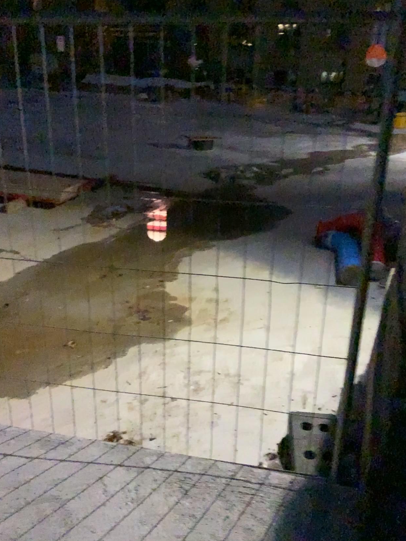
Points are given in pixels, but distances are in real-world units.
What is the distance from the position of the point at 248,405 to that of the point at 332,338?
0.99 metres

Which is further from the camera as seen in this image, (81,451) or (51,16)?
(81,451)

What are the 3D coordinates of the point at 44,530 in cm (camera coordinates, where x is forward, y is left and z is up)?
(181, 55, -91)

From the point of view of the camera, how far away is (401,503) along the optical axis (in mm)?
1946

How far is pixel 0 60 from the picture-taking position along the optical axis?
6.24ft

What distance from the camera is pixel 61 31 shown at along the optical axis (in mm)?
1804

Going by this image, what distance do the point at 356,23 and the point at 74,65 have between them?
0.96 m

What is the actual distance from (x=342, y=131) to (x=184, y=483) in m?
1.43

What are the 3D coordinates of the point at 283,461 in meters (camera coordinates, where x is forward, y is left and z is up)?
(2.28, -0.35, -0.84)

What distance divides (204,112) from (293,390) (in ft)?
6.23

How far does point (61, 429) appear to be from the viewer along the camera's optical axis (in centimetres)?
267

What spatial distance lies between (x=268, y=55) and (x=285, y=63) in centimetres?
6

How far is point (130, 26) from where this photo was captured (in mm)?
1767

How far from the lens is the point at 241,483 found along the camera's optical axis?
2.02 m

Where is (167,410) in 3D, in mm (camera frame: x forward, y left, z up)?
(2857, 194, -766)

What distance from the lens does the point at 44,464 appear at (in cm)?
214

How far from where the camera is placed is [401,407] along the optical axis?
76.6 inches

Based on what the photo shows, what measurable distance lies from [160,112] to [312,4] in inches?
23.7

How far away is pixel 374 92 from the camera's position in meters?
1.67
